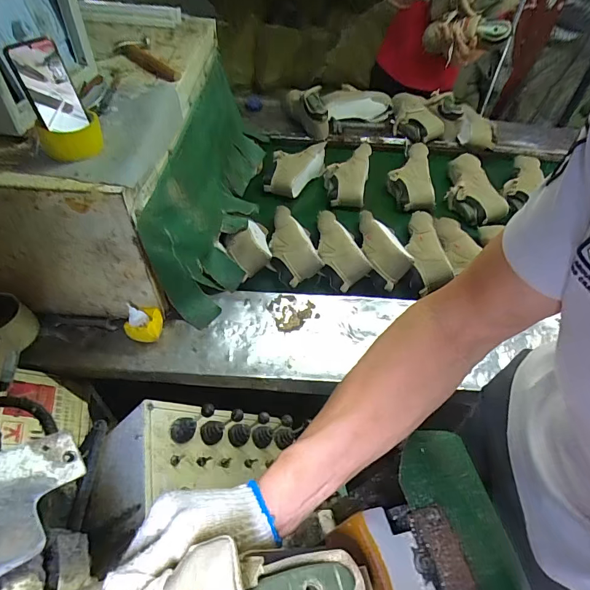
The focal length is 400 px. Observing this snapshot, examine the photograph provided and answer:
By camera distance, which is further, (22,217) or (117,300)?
(117,300)

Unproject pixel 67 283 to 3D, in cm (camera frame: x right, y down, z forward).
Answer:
(-45.6, -2.4, 79.3)

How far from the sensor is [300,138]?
4.815 ft

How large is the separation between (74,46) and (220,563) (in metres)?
1.009

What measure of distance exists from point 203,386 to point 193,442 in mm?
184

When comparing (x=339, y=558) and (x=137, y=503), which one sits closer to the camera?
(x=339, y=558)

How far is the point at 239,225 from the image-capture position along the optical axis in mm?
1036

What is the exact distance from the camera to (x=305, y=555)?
1.009ft

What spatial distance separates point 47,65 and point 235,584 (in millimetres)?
756

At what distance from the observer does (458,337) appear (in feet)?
1.223

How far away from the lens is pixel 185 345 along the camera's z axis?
853mm

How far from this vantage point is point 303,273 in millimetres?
986

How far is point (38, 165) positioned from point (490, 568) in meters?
0.829

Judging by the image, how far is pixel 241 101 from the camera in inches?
60.67

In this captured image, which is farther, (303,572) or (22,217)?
(22,217)

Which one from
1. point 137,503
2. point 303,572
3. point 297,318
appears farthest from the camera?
point 297,318

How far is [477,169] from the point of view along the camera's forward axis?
1284 mm

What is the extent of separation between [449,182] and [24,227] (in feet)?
3.770

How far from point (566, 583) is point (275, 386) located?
0.541m

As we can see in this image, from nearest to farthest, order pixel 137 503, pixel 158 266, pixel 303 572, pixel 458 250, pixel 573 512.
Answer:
pixel 303 572
pixel 573 512
pixel 137 503
pixel 158 266
pixel 458 250

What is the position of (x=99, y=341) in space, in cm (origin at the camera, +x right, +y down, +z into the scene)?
(-42.1, 10.0, 85.0)

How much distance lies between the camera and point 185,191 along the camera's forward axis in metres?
0.914

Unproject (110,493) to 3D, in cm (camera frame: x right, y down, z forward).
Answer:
(-29.6, 31.8, 63.2)
